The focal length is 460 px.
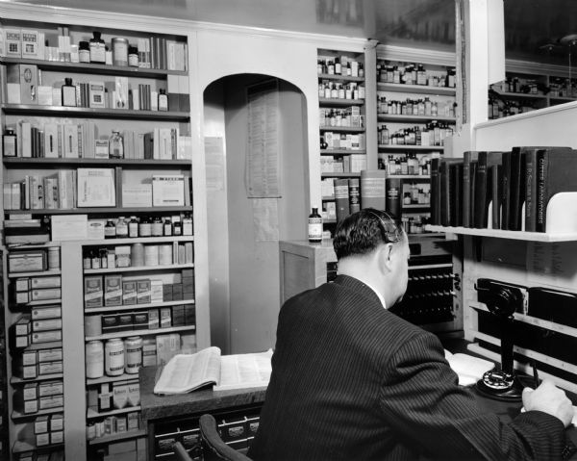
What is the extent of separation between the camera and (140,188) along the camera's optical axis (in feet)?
12.3

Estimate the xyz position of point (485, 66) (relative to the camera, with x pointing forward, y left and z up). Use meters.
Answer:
(2.39, -1.01, 0.84)

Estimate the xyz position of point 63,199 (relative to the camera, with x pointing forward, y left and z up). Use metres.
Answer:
(3.56, 1.72, 0.24)

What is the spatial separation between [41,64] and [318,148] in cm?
231

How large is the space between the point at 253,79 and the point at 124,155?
1.57 m

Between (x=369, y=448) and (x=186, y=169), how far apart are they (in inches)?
134

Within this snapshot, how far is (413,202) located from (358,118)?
113 centimetres

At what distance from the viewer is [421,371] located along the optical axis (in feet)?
3.25

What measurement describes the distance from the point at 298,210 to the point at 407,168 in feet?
4.42

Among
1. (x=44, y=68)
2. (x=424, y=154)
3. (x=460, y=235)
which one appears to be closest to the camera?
(x=460, y=235)

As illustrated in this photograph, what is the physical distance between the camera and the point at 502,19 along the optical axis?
2.40 meters

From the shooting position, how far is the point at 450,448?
3.21ft

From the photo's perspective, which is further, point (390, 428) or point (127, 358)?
point (127, 358)

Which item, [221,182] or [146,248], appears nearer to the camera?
[146,248]

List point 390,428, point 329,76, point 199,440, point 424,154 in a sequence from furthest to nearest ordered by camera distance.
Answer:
1. point 424,154
2. point 329,76
3. point 199,440
4. point 390,428

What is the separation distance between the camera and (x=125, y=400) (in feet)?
12.0

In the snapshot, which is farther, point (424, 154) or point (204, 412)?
point (424, 154)

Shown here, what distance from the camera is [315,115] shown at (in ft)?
13.9

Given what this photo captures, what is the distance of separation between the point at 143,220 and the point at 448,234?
249 cm

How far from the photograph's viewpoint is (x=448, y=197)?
6.98ft

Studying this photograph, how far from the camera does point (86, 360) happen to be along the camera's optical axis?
3.55m

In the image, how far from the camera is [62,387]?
340 cm

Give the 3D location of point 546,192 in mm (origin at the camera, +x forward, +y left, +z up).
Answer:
(1651, -918, 137)
